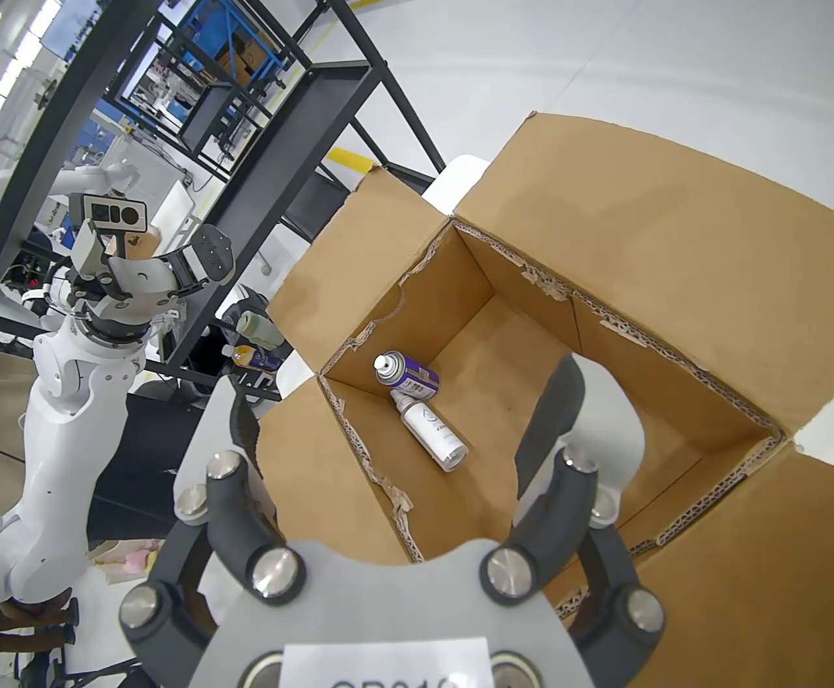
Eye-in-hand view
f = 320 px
Which way should the camera turn, left or right, for the open-flapped cardboard box near (627,249) to still be visible after whatever is at the centre of the current view has left the frame? Answer: right
Which side of the image, left or right, is nearer to the open-flapped cardboard box near (627,249)? Answer: right
